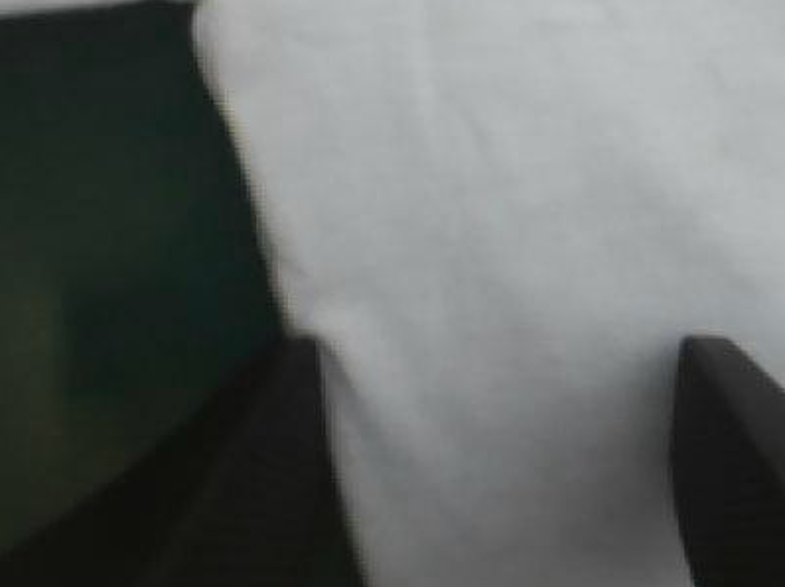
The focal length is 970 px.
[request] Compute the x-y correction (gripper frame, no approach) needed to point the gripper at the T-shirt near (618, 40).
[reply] Right 0.014m, up 0.042m
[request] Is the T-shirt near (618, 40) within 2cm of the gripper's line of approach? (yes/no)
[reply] No
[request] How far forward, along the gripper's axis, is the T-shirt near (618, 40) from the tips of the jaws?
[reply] 0.016m
